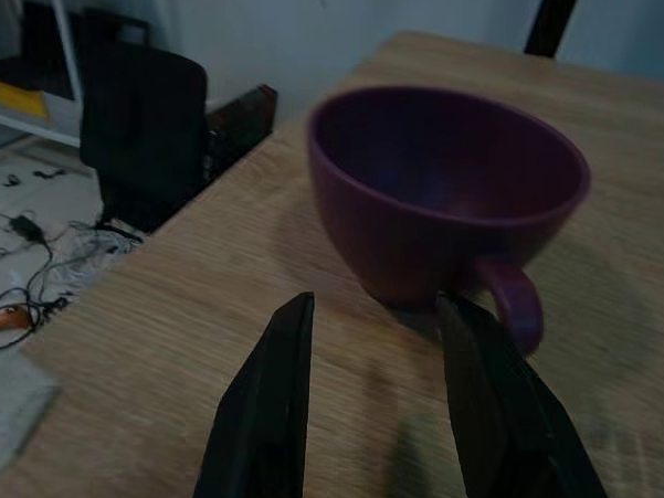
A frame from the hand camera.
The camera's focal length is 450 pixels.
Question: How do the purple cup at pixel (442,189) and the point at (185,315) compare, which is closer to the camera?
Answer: The point at (185,315).

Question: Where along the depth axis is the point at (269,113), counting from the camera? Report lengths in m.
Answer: 1.182 meters.

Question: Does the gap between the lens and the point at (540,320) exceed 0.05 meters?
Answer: Yes.

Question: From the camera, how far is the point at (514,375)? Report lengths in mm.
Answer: 75 millimeters.

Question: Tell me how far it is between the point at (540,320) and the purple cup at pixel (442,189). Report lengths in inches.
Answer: 3.9 inches.

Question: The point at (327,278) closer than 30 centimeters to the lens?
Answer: Yes.

